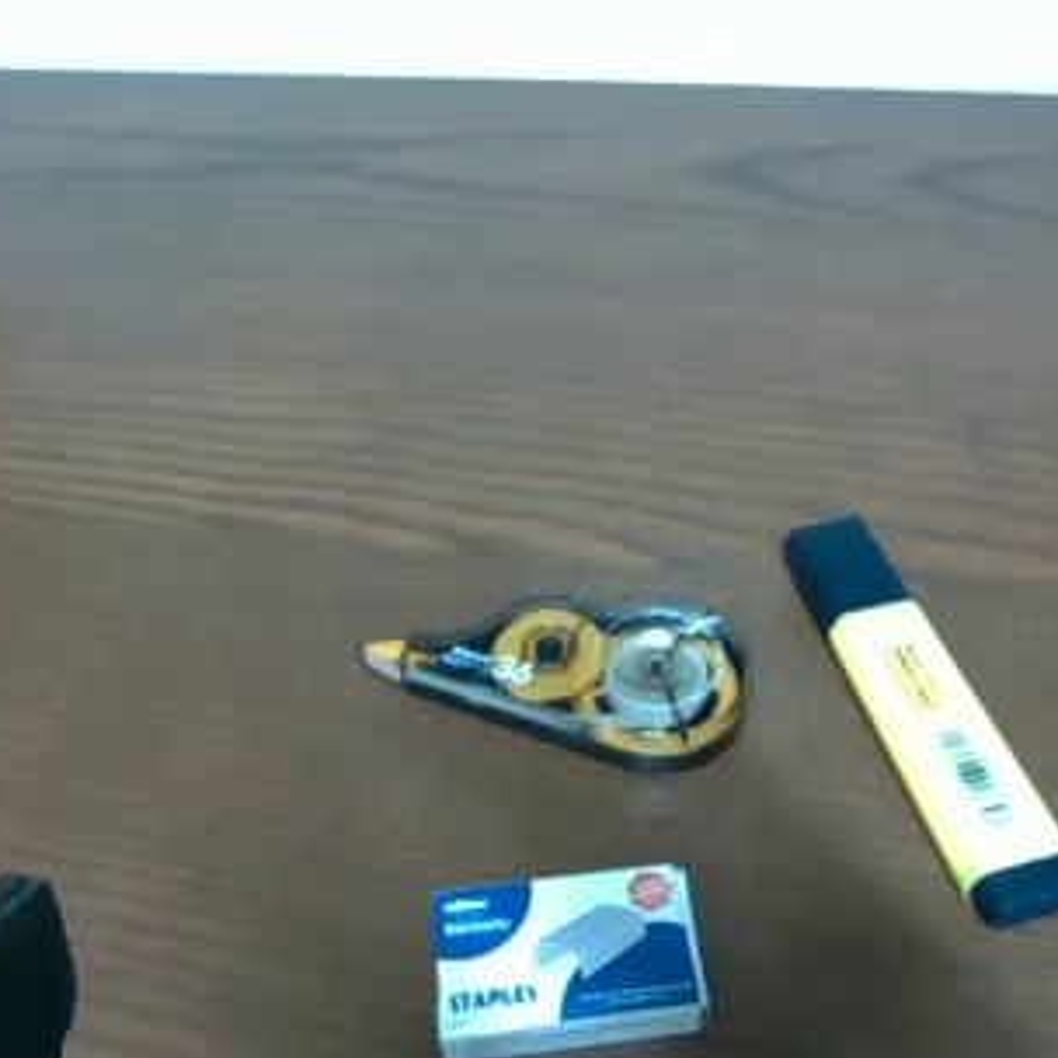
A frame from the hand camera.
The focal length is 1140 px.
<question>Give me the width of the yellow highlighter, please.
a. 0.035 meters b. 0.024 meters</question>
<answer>b</answer>
